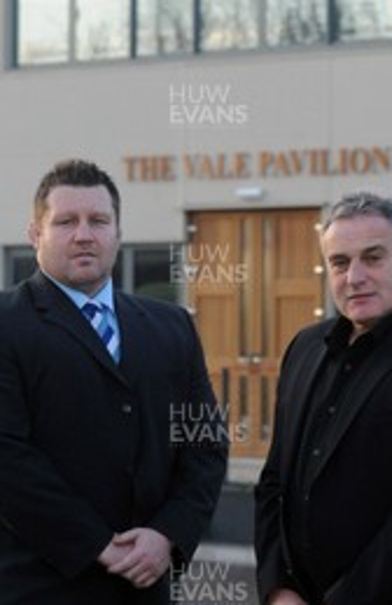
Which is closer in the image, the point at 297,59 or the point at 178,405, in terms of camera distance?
the point at 178,405

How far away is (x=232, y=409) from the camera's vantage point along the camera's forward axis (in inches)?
991

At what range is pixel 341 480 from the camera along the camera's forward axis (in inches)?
242

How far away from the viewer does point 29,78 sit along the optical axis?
88.9ft

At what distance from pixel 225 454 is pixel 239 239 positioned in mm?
18799

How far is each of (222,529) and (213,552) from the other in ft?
2.24

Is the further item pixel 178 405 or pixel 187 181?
pixel 187 181

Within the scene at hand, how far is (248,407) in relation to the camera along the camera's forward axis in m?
25.3

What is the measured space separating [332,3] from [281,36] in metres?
0.69

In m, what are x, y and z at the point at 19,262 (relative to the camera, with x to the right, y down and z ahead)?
(-2.00, -0.45, 27.39)

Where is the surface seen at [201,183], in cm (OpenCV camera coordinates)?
(6, -126, 2559)

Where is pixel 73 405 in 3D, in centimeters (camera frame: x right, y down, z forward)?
(-33, 28, 650)

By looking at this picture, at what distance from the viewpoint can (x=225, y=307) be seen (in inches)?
1009

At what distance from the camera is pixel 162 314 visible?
22.5ft

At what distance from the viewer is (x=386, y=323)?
6.21 metres

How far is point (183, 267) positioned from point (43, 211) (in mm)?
19394

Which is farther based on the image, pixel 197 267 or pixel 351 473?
pixel 197 267

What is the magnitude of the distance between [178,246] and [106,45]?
2.45m

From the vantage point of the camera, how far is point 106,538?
20.8 feet

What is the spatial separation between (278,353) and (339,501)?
19114 mm

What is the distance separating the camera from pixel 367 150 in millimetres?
24487
